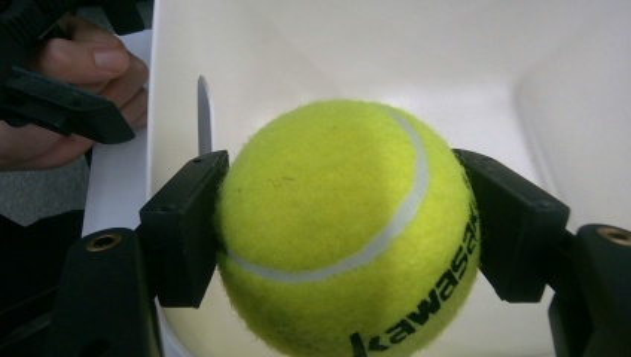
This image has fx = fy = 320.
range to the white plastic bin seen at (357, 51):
223 millimetres
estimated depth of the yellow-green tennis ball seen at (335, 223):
67 millimetres
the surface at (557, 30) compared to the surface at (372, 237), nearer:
The surface at (372, 237)
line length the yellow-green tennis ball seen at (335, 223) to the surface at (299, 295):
17 millimetres
